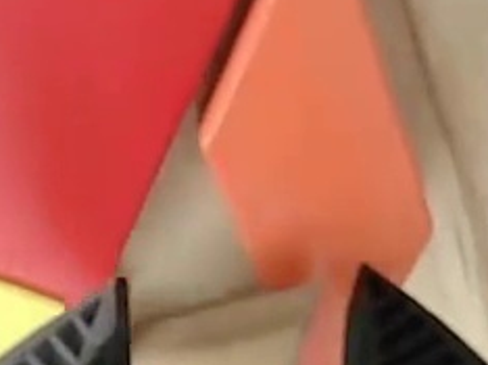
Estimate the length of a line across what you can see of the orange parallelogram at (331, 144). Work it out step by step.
Actual span ≈ 2.4 cm
Endpoints: (218, 182), (406, 120)
Span in pixels = √((406 - 218)² + (182 - 120)²) = 198 px
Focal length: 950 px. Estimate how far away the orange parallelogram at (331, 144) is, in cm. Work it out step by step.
Distance = focal length · actual span / span in pixels = 950 · 2.4 / 198 = 11.5 cm
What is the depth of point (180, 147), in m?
0.120
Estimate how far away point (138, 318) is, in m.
0.129
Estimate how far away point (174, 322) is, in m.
0.127
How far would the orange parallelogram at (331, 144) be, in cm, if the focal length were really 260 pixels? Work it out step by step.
Distance = focal length · actual span / span in pixels = 260 · 2.4 / 198 = 3.2 cm
